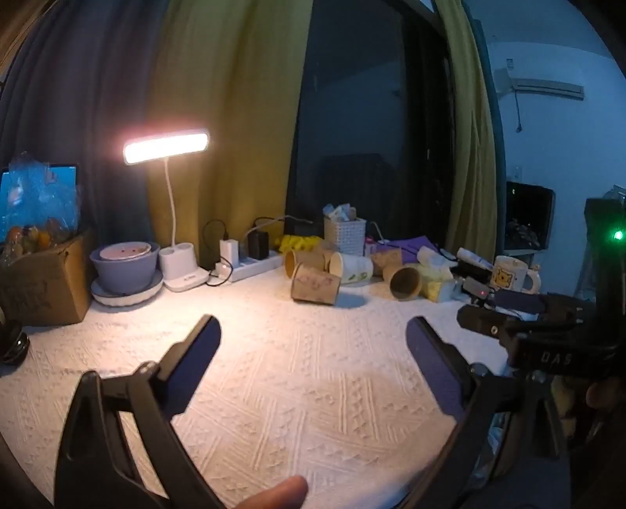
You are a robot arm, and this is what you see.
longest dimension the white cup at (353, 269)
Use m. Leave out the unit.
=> 0.099
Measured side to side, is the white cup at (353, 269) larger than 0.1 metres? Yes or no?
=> no
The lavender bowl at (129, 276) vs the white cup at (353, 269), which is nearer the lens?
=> lavender bowl
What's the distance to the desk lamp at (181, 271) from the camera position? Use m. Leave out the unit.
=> 0.481
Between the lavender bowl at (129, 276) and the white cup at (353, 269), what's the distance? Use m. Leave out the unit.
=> 0.459
